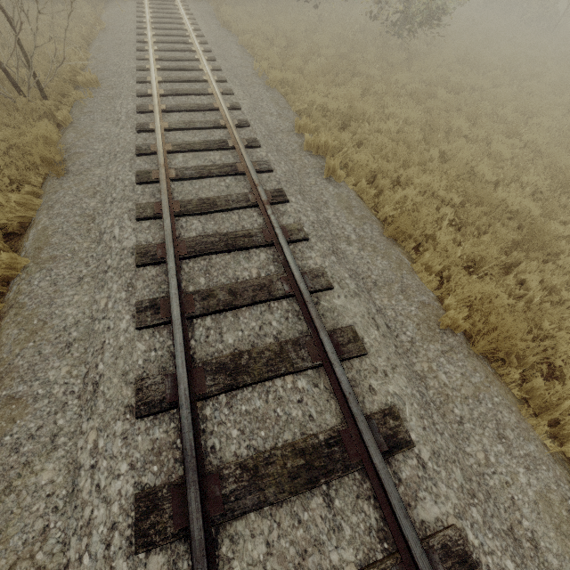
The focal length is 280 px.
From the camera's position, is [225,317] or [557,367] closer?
[225,317]

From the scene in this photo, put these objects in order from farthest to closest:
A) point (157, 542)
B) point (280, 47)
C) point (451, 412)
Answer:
point (280, 47), point (451, 412), point (157, 542)

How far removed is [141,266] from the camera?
387 centimetres

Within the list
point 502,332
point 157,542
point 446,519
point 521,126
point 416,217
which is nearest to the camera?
point 157,542

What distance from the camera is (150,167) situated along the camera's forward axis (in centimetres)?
537

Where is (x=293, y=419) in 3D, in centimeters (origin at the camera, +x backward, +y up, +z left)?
(-285, -134, -8)

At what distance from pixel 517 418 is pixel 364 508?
2120 mm

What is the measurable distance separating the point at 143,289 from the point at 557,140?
1236 centimetres

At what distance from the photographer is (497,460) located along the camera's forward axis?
290 cm

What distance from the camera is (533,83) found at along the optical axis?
38.2ft

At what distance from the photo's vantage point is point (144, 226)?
14.3 feet

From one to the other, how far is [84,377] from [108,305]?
86cm

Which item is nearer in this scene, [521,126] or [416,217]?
[416,217]

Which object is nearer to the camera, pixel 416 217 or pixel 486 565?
pixel 486 565

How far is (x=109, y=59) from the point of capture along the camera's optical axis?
366 inches

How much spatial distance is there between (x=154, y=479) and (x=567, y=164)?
11035 mm

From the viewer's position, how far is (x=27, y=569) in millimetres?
2168

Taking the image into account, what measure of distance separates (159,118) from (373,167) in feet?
15.9

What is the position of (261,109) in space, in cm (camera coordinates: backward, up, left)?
(-780, 479, 65)

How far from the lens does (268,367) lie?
122 inches

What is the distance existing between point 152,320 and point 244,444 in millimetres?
1727

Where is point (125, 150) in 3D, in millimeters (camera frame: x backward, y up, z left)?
(-5688, 2675, 3190)

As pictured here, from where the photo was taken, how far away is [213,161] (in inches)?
224
